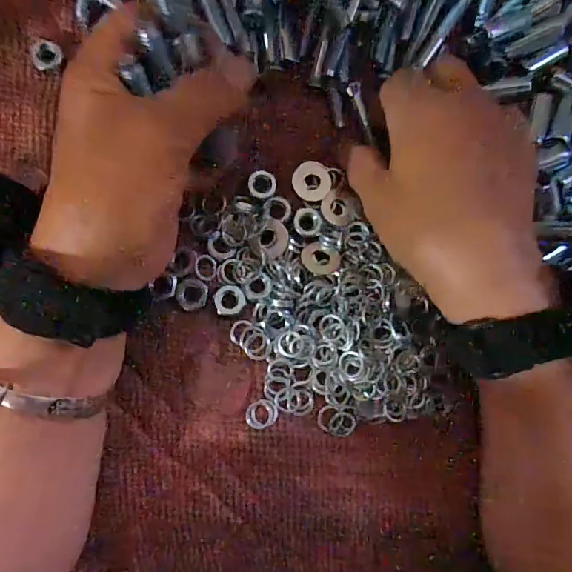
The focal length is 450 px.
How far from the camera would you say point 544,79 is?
0.269 m

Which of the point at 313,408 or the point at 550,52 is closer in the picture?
the point at 313,408

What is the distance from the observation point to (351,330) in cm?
23.6

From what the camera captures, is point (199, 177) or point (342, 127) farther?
point (342, 127)

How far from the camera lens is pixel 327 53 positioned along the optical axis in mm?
259

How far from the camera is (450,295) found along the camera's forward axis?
20.6 cm

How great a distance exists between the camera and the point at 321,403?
0.784 feet

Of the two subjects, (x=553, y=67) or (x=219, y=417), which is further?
(x=553, y=67)

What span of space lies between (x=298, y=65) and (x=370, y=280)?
0.130m

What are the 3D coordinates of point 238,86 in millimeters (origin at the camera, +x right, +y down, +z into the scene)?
(-26, -110, 248)

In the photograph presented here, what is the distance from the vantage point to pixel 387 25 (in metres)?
0.259

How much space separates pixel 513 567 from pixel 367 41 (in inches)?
11.80

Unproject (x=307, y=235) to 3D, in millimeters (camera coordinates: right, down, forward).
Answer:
(12, -28, 248)

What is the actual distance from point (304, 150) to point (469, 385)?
161 mm

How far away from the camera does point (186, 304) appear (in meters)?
0.237

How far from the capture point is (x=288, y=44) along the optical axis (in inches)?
10.04

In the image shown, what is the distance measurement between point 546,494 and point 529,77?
0.236 m

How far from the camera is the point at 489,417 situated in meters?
0.249

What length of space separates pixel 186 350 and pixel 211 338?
0.014 meters

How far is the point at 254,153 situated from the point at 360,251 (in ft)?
0.262

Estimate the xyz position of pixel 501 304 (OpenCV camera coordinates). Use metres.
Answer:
(0.092, 0.008, 0.192)
